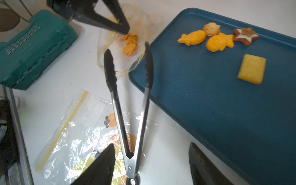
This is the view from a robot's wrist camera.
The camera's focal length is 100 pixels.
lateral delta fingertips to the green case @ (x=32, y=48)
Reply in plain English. Maybe 35.7 centimetres to the left.
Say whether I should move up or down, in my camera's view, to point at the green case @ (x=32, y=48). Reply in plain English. Shift up.
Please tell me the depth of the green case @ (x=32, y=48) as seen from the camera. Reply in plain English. It's about 31.0 centimetres away.
